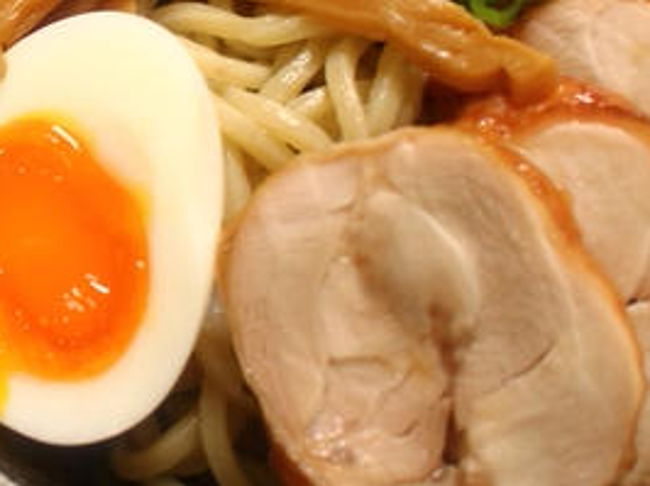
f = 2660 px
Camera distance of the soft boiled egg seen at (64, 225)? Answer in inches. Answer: 13.6 in.
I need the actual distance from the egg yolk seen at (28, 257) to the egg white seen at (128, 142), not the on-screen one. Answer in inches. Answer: 0.8 in.
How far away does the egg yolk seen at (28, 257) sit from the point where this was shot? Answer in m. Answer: 0.344 m.
